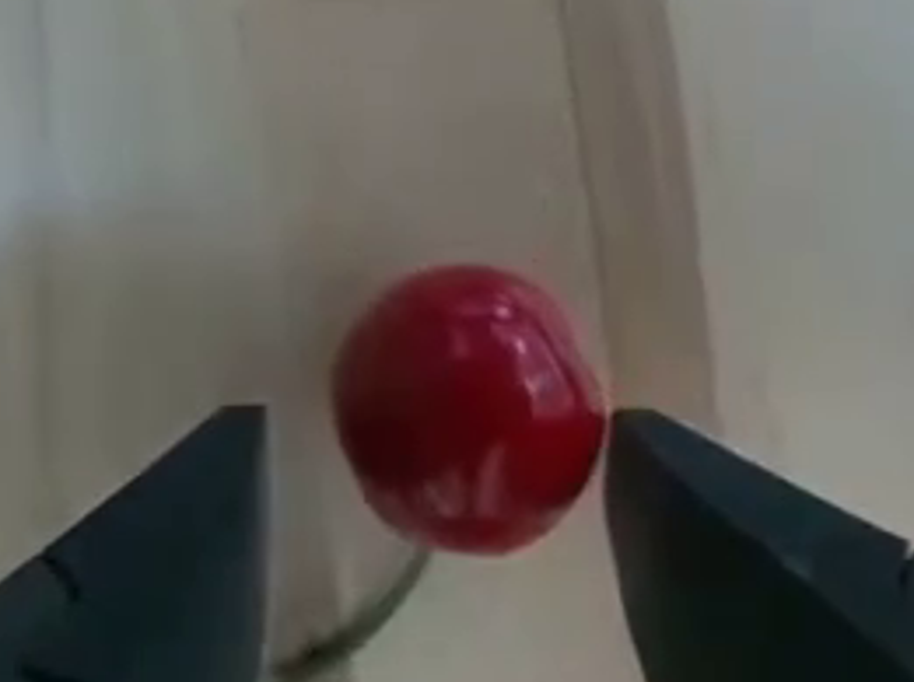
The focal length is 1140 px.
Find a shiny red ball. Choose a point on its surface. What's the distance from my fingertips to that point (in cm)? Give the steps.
Where the fingertips would meet: at (475, 463), depth ≈ 10.9 cm
Shiny red ball: at (471, 407), depth ≈ 10.8 cm
Ahead = object depth - fingertip depth = 10.8 - 10.9 = -0.1 cm
Right of the fingertips ≈ -0.1 cm
Down from the fingertips ≈ -0.6 cm
Straight-line distance = √(ahead² + right² + down²) = √((-0.1)² + (-0.1)² + (-0.6)²) = 0.6 cm
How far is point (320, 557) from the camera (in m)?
0.120
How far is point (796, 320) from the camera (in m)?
0.124
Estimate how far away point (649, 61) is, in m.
0.117
